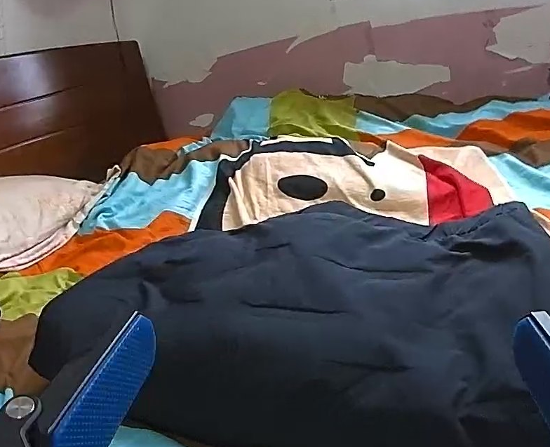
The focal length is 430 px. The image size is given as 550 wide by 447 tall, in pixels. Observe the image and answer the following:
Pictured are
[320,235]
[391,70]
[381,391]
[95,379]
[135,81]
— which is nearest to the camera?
[95,379]

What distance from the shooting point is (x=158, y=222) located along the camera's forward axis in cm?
84.9

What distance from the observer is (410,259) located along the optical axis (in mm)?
380

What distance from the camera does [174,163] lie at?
3.612ft

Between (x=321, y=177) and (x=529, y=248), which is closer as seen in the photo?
(x=529, y=248)

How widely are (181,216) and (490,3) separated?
3.851ft

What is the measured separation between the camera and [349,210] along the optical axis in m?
0.50

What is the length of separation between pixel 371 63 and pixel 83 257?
1.13 meters

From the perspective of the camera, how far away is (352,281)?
356mm

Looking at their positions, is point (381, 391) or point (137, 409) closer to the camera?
point (381, 391)

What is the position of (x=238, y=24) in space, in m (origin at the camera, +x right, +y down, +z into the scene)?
(-0.161, -0.769, 1.558)

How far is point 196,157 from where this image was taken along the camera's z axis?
41.36 inches

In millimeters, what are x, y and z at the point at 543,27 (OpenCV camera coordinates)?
(867, -642, 1109)

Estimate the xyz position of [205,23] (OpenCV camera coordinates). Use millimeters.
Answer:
(-304, -802, 1613)

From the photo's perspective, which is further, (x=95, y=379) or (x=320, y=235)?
(x=320, y=235)

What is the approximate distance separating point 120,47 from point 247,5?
21.82 inches

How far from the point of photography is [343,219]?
1.501 feet

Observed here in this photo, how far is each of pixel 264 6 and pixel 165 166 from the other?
806 millimetres

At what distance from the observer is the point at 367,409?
0.27m

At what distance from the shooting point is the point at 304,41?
58.41 inches

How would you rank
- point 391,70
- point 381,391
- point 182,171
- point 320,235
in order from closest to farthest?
point 381,391 → point 320,235 → point 182,171 → point 391,70

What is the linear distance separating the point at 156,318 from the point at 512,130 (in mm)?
933

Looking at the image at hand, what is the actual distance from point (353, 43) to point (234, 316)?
131.9 centimetres
